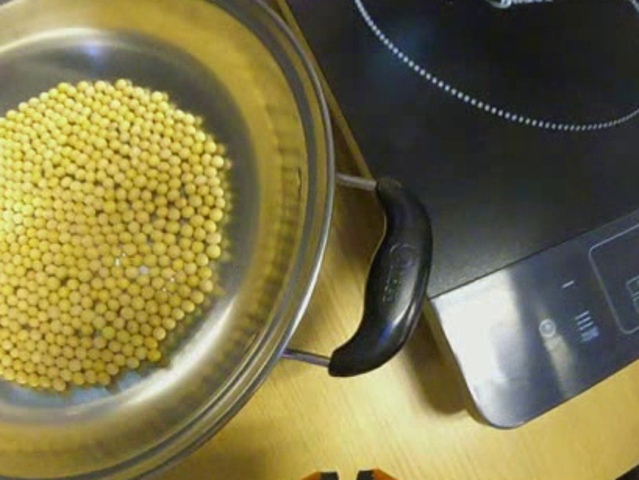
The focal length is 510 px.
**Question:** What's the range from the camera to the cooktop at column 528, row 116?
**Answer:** Its depth is about 22.0 cm.

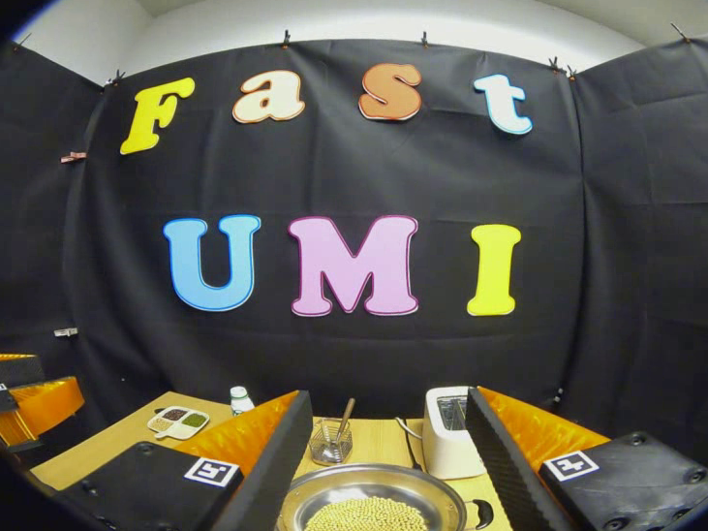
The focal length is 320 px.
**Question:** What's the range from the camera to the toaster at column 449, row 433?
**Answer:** Its depth is about 47.9 cm.

